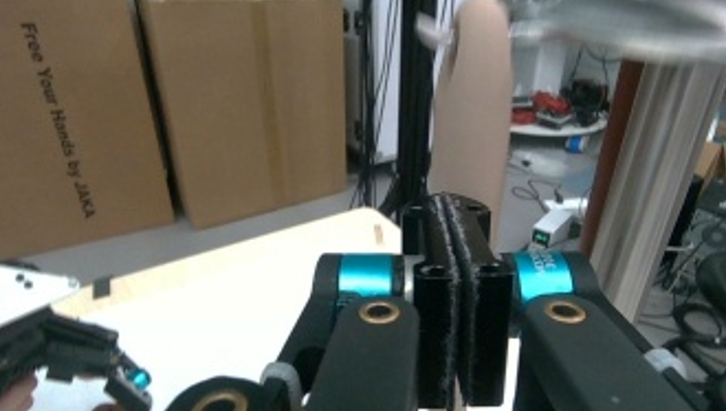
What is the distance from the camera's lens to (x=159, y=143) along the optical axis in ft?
6.601

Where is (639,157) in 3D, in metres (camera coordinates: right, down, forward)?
(0.075, -0.013, 0.124)

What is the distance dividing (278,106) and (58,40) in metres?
0.785

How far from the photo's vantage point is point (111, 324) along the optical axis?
59.6 cm

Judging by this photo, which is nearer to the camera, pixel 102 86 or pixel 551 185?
pixel 102 86

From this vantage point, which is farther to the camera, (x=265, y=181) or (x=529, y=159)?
(x=529, y=159)

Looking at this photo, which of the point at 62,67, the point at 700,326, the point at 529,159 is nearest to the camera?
the point at 700,326

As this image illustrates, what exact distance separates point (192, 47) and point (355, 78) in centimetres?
78.4

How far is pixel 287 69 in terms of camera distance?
6.658ft

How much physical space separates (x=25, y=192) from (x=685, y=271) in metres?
2.386

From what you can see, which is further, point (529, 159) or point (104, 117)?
point (529, 159)

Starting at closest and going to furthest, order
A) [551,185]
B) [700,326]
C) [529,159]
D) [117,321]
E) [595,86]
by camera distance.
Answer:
[117,321] → [700,326] → [551,185] → [529,159] → [595,86]

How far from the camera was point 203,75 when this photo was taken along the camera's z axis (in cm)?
186.8

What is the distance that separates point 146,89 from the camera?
1881 millimetres

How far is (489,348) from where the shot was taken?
8.1 centimetres

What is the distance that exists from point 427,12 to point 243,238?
117.4cm

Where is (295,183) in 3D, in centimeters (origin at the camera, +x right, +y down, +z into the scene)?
(-30.8, -10.2, 225.6)

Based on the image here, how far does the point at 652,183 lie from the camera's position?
12.5 centimetres

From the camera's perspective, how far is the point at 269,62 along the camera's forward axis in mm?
1979

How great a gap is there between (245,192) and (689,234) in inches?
68.58

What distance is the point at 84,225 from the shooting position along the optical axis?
6.407 feet

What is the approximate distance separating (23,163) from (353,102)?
4.481 ft

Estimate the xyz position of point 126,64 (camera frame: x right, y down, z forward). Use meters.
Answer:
(-0.864, -0.516, 1.812)
